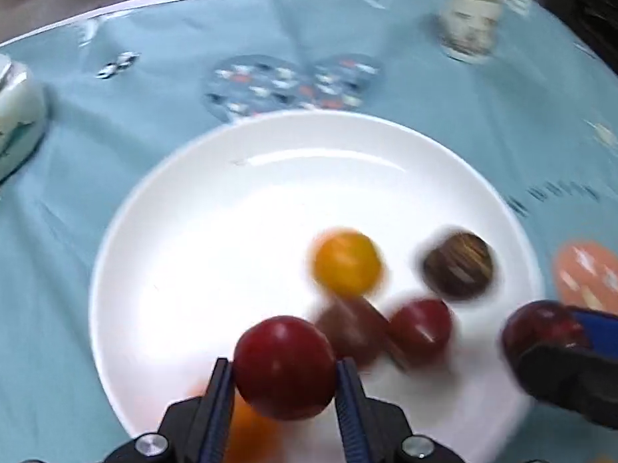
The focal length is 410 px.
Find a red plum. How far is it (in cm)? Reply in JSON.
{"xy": [420, 330], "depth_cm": 18.9}
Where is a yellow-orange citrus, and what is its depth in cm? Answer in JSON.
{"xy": [346, 261], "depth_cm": 21.1}
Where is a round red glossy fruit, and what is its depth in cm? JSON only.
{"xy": [285, 366], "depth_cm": 11.0}
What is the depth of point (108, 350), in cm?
19.8
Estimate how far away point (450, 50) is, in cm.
36.8
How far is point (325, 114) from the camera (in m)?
0.272
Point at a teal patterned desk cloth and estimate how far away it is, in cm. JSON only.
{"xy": [17, 269], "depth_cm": 24.9}
